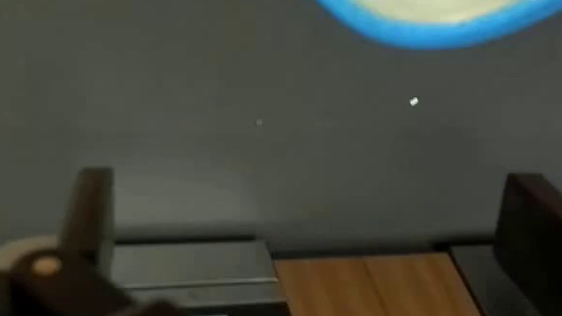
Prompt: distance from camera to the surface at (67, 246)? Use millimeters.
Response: around 119 millimeters

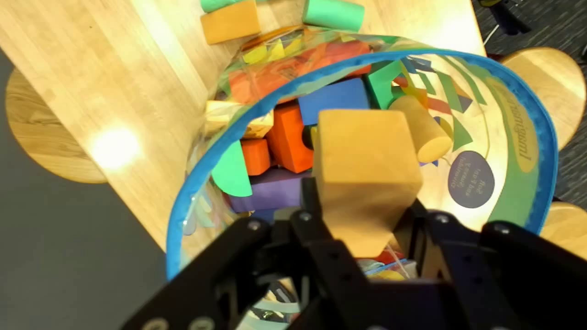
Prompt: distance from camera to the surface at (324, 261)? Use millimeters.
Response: around 93 millimeters

